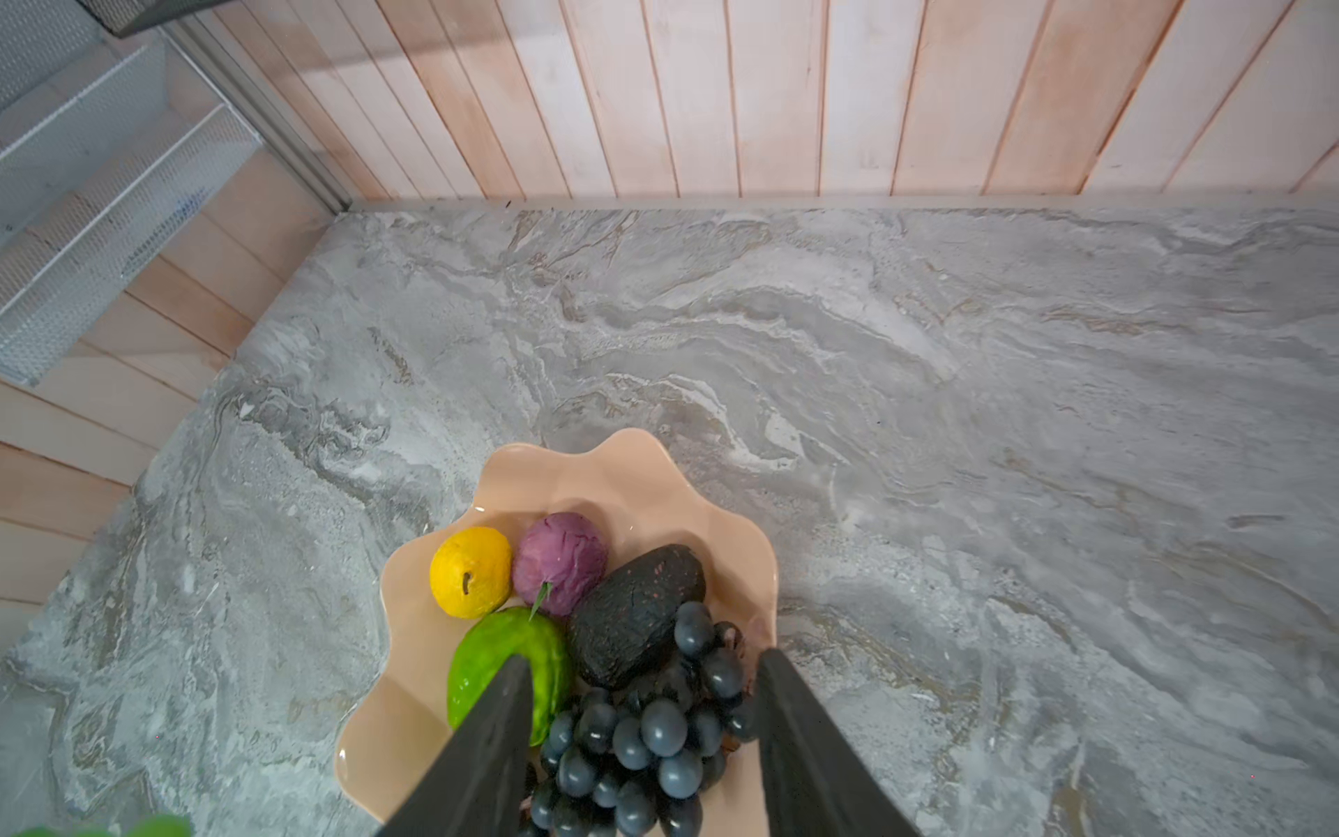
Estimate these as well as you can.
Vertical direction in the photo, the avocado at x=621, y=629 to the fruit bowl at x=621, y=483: up.
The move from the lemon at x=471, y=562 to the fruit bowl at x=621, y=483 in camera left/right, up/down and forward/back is 8.2 centimeters to the right, 3.6 centimeters up and 4.1 centimeters forward.
